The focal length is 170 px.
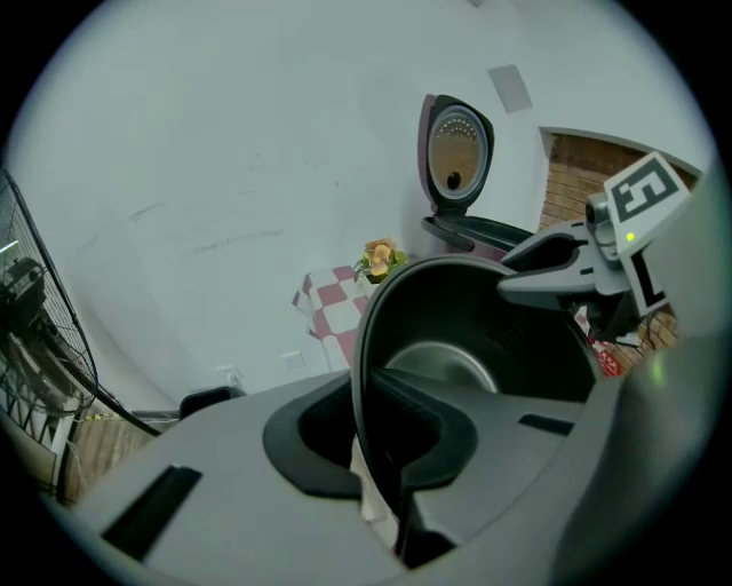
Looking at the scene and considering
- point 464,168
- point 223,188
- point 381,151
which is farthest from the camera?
point 381,151

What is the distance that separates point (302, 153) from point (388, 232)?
346 mm

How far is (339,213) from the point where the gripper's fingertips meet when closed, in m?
0.46

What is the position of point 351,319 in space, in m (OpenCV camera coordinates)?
(-0.028, 0.071, 0.385)

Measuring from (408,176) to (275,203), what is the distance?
1.343 ft

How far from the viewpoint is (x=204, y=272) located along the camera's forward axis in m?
0.38

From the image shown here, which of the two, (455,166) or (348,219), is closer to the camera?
(455,166)

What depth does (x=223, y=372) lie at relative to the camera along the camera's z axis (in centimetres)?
54.8

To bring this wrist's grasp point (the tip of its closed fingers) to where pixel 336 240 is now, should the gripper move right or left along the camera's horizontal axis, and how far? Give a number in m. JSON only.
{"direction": "left", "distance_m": 0.090}

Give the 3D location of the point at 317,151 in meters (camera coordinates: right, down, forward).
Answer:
(-0.119, -0.350, 0.365)

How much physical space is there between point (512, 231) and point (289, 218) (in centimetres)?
59.1

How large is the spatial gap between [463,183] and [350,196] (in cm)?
31.7

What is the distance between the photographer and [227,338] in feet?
1.63

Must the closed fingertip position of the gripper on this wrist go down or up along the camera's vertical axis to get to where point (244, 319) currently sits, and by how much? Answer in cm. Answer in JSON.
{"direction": "down", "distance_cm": 5.0}

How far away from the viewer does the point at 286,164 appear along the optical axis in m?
0.35

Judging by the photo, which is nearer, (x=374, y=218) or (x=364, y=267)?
(x=364, y=267)

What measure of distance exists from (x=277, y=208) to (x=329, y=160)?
18.7cm

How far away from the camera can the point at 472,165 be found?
1.188 feet

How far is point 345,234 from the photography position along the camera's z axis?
0.51 metres

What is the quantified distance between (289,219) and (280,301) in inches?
10.16

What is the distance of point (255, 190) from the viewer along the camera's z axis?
354 millimetres

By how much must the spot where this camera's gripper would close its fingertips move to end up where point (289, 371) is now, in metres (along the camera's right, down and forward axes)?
(-0.330, 0.308, 0.564)

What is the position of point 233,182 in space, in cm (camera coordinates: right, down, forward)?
(-31.7, -25.8, 32.1)

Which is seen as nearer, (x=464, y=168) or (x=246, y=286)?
(x=464, y=168)

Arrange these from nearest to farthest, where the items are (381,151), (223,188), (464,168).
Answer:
(223,188) → (464,168) → (381,151)

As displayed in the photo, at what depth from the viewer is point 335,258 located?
1.735 feet

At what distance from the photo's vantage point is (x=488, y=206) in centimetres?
69.6
